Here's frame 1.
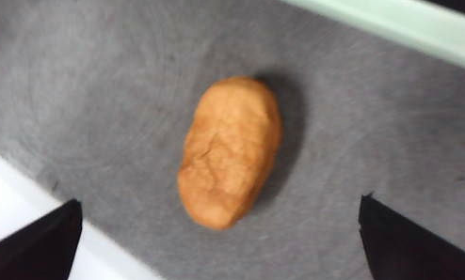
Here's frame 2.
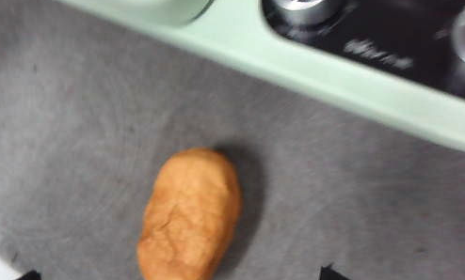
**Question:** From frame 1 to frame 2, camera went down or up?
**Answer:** Up.

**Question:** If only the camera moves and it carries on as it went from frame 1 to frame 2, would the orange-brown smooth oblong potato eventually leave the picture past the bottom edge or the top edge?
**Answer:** The bottom edge.

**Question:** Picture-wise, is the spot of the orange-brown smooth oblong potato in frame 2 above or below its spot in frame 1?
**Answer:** Below.

